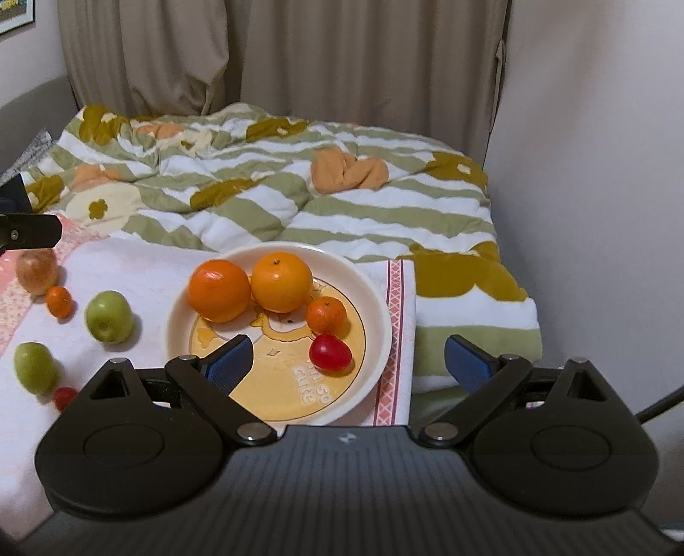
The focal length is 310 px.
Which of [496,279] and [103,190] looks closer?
[496,279]

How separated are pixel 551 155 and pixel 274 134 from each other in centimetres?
92.0

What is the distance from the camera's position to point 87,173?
2.544ft

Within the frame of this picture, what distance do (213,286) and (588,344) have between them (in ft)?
2.218

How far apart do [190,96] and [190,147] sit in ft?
1.495

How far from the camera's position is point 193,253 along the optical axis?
38.3 cm

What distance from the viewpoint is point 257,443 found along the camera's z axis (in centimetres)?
5.5

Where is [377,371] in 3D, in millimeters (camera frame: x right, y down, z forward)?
(24, 82, 233)

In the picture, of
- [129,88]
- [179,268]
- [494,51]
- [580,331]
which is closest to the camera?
[179,268]

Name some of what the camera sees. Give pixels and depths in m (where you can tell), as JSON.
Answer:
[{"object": "white cloth", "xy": [141, 274], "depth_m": 0.327}, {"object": "cream plate", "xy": [387, 325], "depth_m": 0.265}, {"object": "green apple", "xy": [108, 316], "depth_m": 0.235}, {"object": "small red fruit", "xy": [64, 397]}, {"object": "small mandarin", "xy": [326, 314], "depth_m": 0.272}, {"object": "pale reddish apple", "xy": [36, 272]}]

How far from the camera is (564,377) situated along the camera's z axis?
0.230 feet

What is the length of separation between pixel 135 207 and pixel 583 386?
917mm

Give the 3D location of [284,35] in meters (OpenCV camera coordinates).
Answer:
(-0.258, -0.945, 1.065)

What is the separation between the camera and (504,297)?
1.461 feet

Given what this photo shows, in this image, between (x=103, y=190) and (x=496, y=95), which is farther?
(x=496, y=95)

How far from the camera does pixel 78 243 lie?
1.181 ft

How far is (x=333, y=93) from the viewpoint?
4.047ft

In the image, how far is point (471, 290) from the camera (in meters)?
0.454
